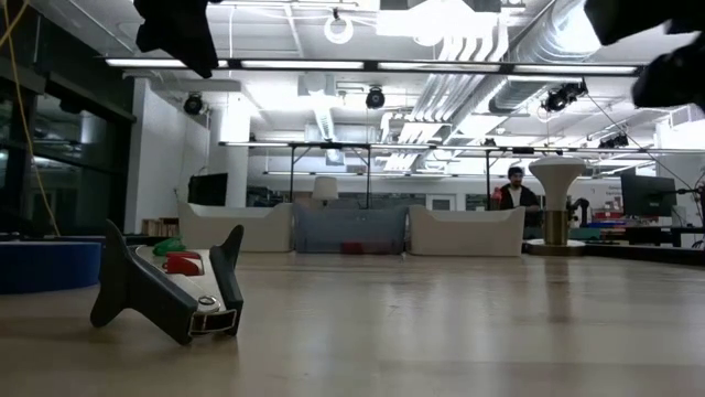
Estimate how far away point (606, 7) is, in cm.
24.1
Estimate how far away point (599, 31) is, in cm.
25.6
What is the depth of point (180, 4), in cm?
38.3
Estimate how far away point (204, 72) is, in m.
0.44
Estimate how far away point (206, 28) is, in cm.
40.4
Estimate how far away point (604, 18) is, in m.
0.25
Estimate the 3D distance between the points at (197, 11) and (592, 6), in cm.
37.8
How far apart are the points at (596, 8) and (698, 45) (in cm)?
7.5
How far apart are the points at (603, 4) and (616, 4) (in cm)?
1.5
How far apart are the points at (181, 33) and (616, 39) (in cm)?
40.5
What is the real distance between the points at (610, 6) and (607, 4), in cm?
0.4
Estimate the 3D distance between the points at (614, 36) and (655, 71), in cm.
5.1
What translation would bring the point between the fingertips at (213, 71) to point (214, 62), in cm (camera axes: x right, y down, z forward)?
0.8, -0.4, -1.6
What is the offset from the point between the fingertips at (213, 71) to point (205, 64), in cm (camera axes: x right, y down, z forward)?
-1.3, -1.1, 0.9
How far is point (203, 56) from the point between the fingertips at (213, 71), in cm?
2.4
